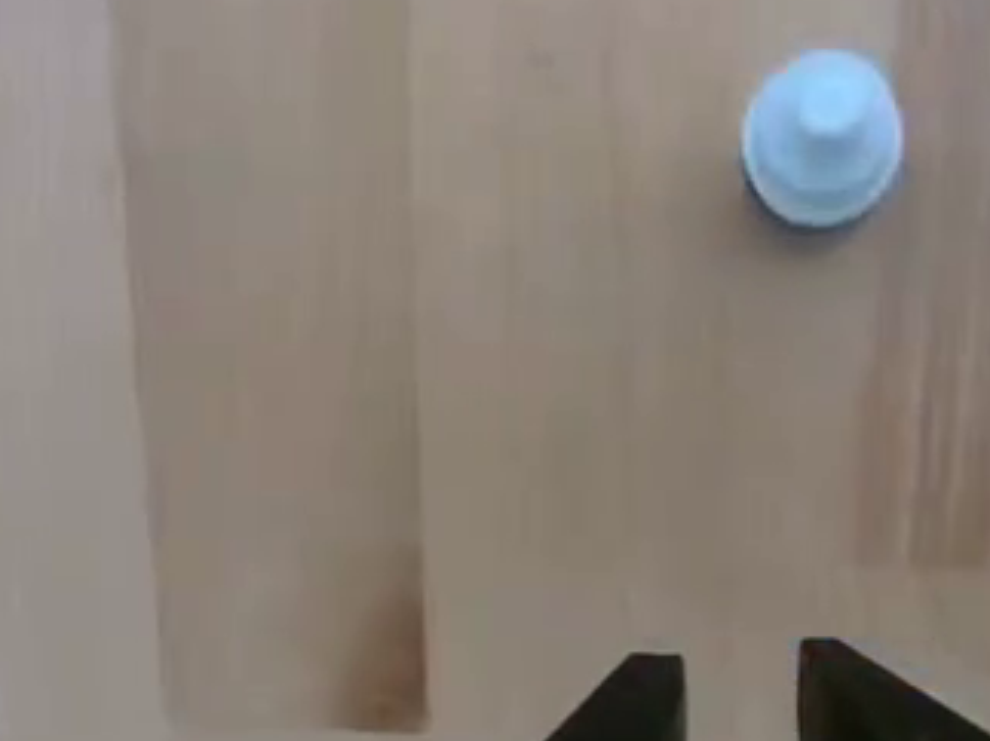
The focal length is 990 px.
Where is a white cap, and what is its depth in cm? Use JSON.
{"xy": [819, 120], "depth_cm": 11.0}
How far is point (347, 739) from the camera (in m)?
0.162
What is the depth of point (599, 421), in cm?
14.8
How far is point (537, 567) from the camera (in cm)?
15.3
